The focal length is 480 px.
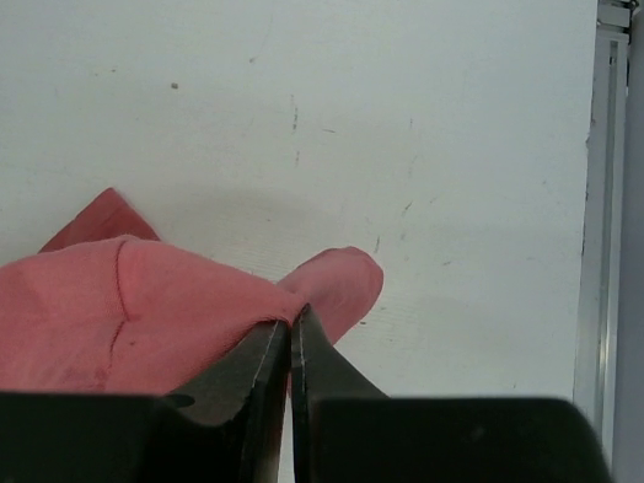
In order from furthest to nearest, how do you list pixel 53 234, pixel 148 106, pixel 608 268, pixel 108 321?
pixel 608 268 → pixel 148 106 → pixel 53 234 → pixel 108 321

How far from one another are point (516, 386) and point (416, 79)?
0.954 feet

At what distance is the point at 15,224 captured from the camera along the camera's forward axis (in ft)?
1.30

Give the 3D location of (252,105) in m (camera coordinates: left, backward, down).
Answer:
(0.062, -0.434, -0.122)

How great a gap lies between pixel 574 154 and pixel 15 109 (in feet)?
1.66

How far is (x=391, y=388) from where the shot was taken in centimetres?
40.2

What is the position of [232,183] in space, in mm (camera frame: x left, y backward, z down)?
(78, -420, -50)

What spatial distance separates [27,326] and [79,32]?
0.32m

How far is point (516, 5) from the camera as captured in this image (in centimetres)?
48.0

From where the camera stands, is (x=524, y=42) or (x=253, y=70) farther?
(x=524, y=42)

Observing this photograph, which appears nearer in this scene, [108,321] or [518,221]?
[108,321]

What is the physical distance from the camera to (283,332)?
0.377 feet

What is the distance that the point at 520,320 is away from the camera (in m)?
0.42

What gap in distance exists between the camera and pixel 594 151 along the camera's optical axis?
0.47 m

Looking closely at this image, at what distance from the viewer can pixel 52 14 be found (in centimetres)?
43.1

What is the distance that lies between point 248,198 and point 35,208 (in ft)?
0.59

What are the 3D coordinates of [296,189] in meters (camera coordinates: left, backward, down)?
(0.022, -0.424, -0.045)

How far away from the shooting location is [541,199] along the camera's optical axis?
0.45 meters

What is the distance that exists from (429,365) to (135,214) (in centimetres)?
28.0

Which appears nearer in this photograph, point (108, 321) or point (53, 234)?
point (108, 321)

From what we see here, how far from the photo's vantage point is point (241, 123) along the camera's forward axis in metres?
0.43

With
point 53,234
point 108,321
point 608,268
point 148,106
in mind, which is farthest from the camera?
point 608,268

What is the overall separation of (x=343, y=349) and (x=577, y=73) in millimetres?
349
